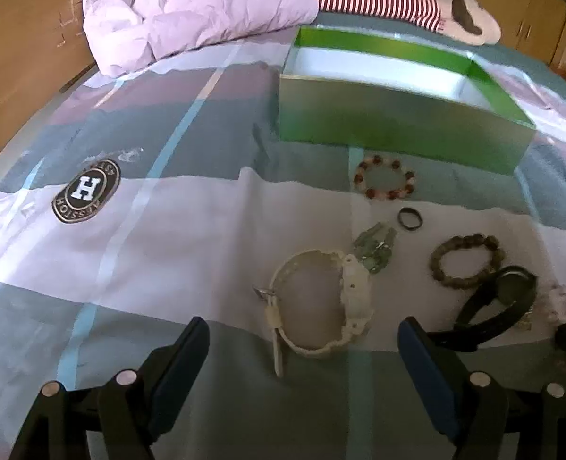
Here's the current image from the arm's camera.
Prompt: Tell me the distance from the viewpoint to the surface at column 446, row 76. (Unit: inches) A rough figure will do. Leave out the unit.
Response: 14

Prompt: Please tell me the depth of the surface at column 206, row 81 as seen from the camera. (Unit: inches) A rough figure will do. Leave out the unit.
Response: 15

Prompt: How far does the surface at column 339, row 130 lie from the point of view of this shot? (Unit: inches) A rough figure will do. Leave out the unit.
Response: 10

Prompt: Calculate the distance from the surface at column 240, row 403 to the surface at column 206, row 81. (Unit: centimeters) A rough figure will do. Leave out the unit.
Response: 41

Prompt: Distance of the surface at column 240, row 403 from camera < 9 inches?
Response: yes

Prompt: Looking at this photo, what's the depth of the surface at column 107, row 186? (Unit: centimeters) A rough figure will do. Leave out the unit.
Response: 25

